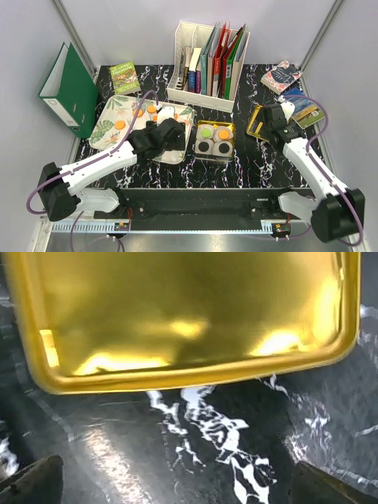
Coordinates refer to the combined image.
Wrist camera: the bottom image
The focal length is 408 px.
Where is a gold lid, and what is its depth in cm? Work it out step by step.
Location: (173, 267)
Edge pixels: (7, 279), (359, 279)
Apparent span = 359 - 7 = 352 px
Physical span ≈ 19.3 cm
Depth = focal length * physical span / apparent span = 408 * 19.3 / 352 = 22.4 cm
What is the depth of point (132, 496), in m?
0.253
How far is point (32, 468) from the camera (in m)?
0.131
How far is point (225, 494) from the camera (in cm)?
24.5
